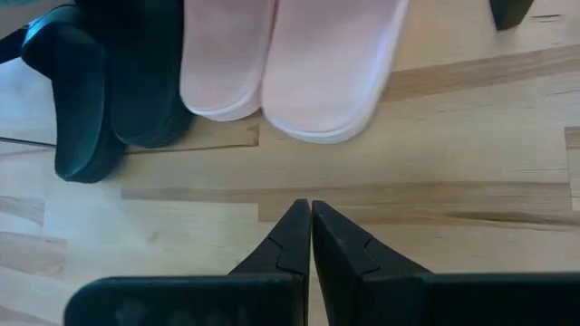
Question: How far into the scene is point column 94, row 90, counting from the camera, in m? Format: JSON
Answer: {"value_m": 0.273}

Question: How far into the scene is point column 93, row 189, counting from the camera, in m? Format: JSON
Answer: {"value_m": 0.303}

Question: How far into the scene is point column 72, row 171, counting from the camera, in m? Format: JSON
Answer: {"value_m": 0.272}

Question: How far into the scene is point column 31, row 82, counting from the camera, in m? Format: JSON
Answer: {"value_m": 0.374}

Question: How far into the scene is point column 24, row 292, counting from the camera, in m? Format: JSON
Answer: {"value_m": 0.338}

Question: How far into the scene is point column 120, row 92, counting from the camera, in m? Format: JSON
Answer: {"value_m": 0.259}

